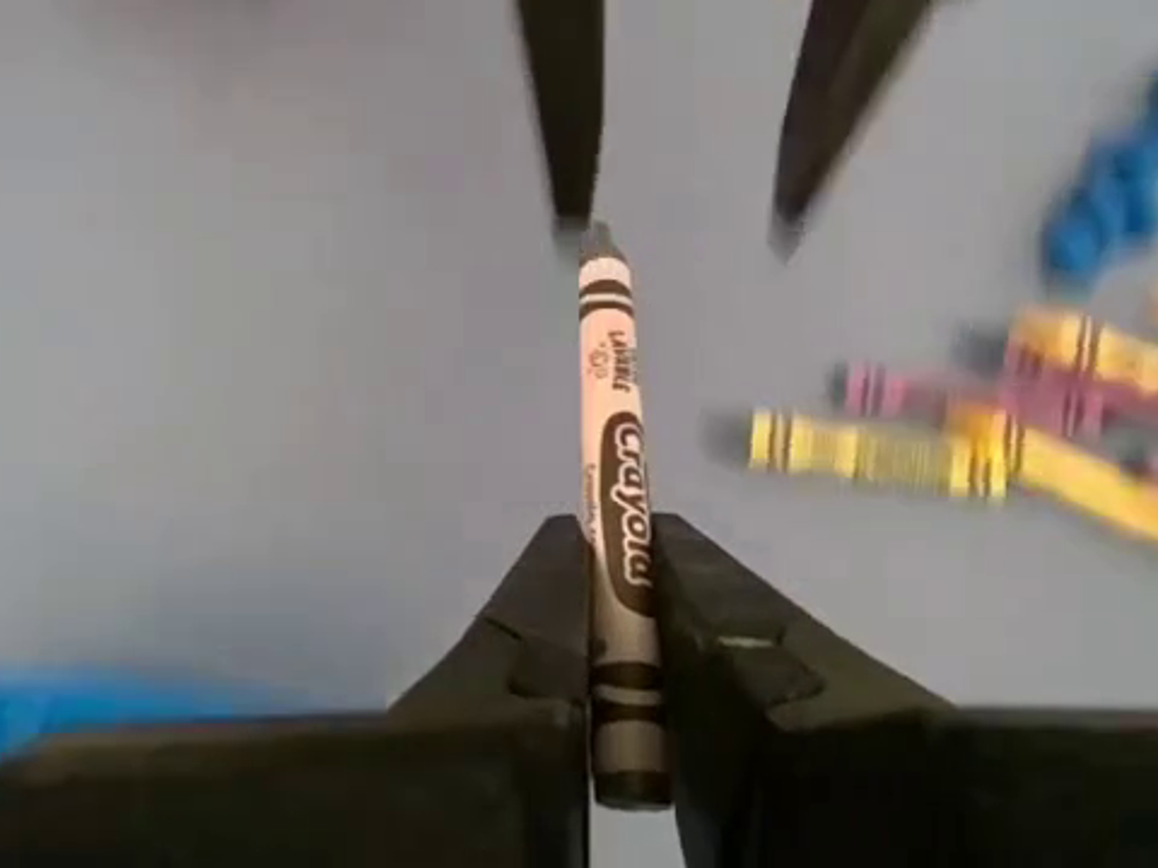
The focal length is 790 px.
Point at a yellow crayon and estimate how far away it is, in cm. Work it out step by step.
Position in the image: (930, 461)
Edges: (751, 438), (1005, 473)
Span in pixels = √((1005 - 751)² + (473 - 438)²) = 256 px
Real span ≈ 7.6 cm
Depth = focal length · real span / span in pixels = 790 · 7.6 / 256 = 23.5 cm
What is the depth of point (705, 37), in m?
0.251
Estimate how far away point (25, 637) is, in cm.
24.5
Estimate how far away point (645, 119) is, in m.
0.249
